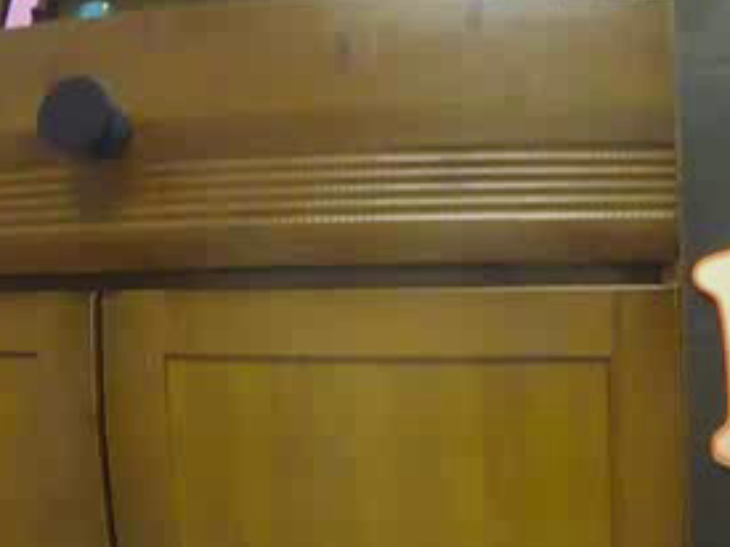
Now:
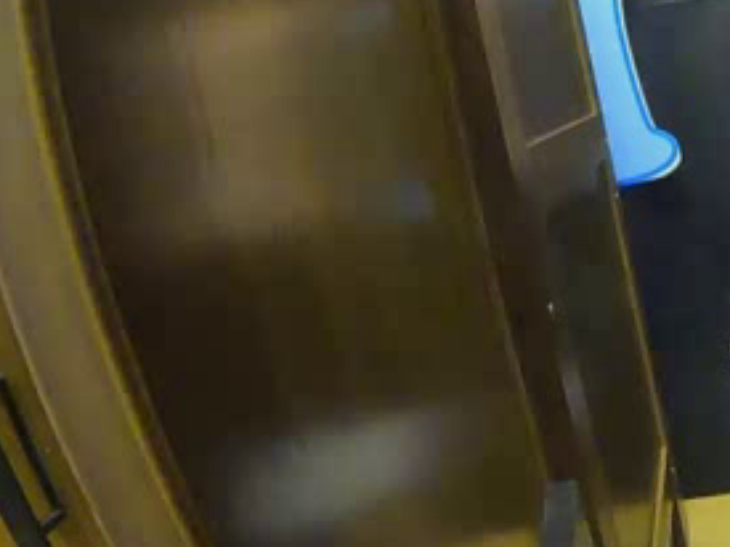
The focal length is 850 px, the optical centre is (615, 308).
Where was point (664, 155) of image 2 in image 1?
hidden
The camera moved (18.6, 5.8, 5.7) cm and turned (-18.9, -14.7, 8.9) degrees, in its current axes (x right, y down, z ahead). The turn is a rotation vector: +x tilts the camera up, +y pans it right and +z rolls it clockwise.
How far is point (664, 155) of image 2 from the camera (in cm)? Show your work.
In image 1: hidden, so can't triangulate
Depth: about 77.6 cm
